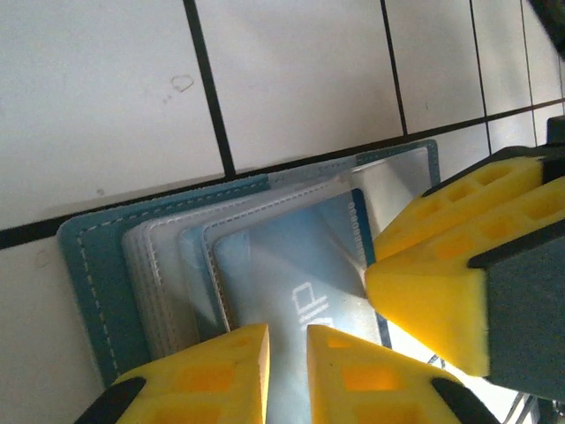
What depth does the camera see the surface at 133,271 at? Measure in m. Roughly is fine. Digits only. 0.08
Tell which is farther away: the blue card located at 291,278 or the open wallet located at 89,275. blue card
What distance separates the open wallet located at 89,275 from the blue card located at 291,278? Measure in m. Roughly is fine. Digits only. 0.05
